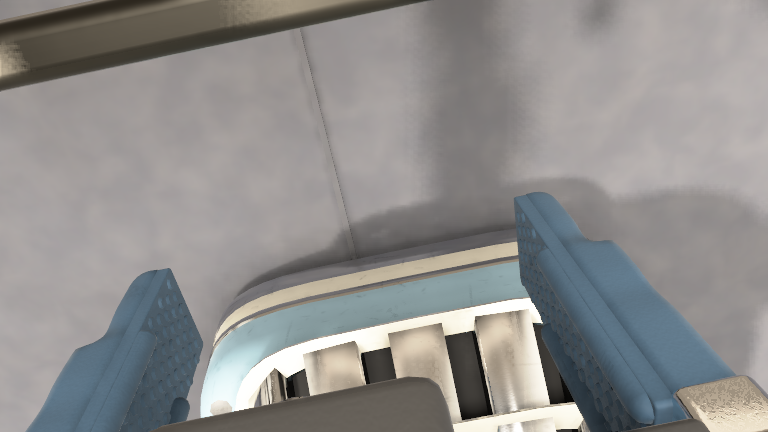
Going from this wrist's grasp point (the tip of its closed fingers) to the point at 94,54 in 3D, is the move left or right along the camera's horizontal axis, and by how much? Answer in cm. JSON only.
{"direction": "left", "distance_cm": 8.2}

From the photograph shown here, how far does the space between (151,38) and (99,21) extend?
15mm

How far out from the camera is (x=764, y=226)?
636 mm

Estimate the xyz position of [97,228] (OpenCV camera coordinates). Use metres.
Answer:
(-0.296, 0.013, 0.571)

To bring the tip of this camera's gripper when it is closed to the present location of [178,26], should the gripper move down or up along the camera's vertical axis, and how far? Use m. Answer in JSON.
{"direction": "up", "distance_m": 0.075}

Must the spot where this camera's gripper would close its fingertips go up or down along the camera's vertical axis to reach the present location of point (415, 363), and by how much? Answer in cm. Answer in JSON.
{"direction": "down", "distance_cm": 10.1}

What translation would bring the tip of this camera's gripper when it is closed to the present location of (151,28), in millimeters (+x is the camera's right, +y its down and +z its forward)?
(-63, -74, 14)

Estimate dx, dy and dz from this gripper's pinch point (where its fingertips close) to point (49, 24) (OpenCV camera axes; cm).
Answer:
(-9.3, -7.5, 1.2)

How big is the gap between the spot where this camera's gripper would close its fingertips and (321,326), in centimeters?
35.8

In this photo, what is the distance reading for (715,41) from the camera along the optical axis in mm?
533

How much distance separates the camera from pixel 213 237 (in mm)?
586

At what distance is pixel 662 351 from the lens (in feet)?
0.300

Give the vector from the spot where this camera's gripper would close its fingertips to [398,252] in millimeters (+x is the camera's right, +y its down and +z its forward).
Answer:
(24, 22, 426)

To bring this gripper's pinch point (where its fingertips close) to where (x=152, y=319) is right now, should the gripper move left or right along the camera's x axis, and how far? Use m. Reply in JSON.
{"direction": "left", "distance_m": 0.047}

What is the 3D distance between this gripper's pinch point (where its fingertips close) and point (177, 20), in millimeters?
95

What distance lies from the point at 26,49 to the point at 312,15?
8.9 cm

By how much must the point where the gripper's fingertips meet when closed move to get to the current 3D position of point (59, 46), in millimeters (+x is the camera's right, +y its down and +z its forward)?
(-91, -69, 14)

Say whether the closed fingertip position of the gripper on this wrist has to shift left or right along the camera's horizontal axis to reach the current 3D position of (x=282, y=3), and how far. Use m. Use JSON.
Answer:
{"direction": "left", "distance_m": 0.022}

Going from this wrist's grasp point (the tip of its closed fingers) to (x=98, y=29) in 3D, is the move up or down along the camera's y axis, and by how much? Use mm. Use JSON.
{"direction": "up", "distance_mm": 74}
